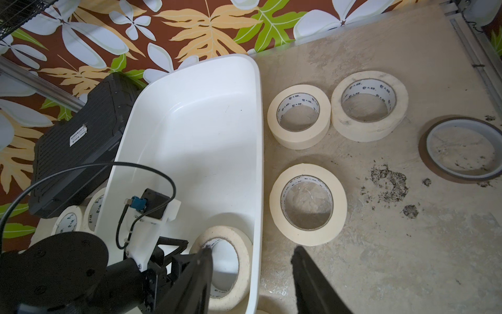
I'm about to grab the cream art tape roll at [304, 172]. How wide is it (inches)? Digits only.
4.5
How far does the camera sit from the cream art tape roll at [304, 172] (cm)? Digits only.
29.5
